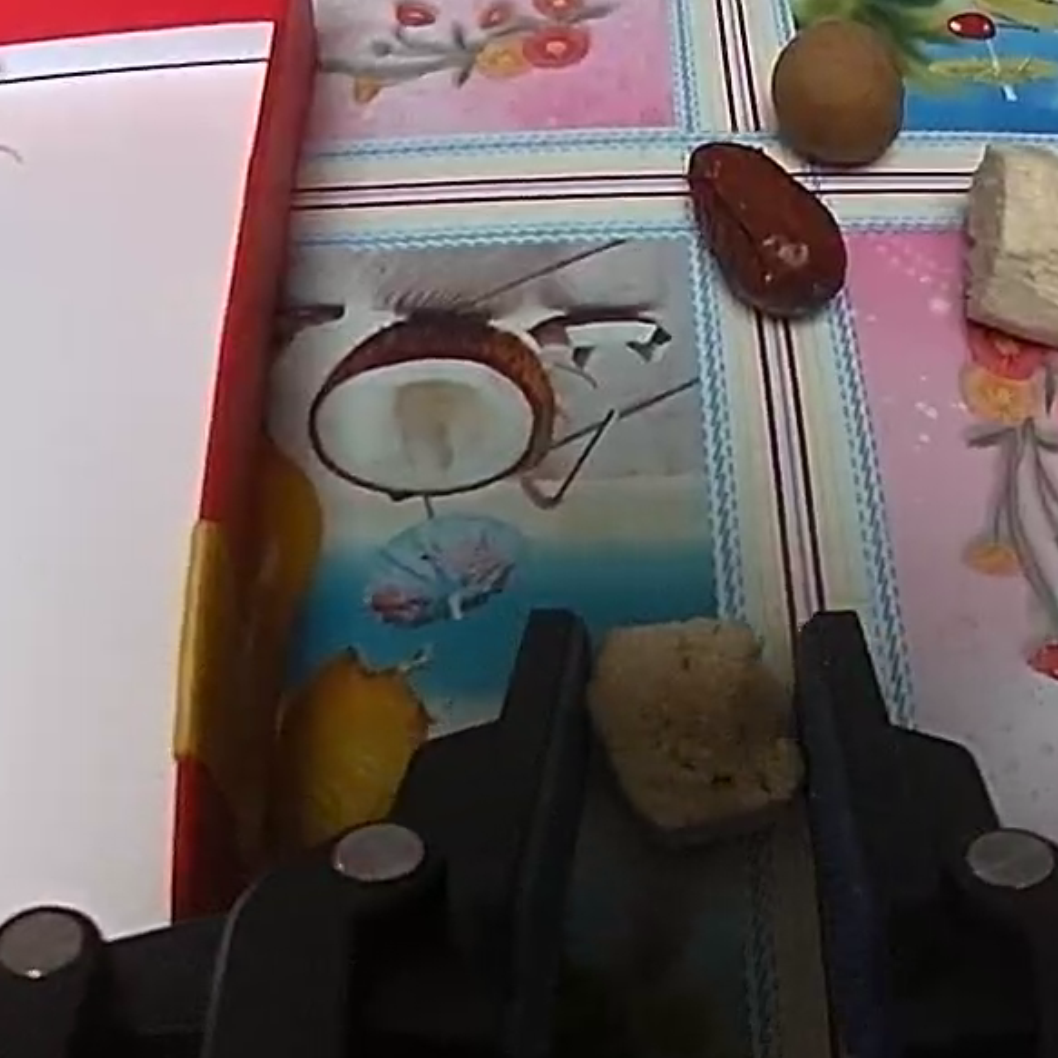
- Where would the date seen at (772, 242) land, top or bottom, once the image is given a quarter-turn clockwise?
= bottom
- After a horizontal flip of this frame, like a selfie preview, where would the date appear: left or right?
= left
